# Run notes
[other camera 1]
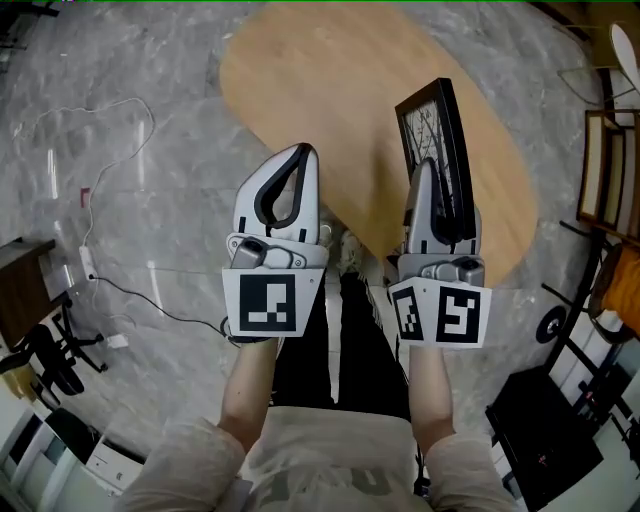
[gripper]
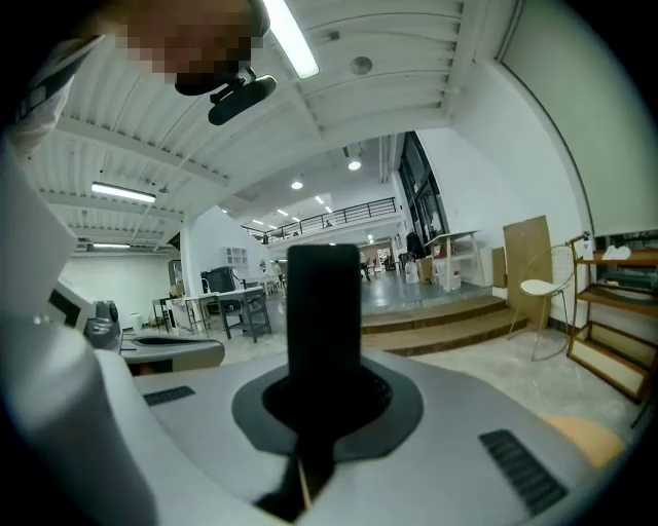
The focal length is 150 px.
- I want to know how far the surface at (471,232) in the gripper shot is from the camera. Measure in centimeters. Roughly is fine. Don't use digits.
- one hundred fifty-four centimetres
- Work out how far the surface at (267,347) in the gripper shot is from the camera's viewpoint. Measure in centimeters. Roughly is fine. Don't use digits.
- one hundred eighty-one centimetres
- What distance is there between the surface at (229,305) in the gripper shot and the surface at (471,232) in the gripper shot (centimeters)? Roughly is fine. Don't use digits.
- four hundred fifty-one centimetres
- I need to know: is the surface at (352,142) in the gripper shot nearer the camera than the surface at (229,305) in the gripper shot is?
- yes
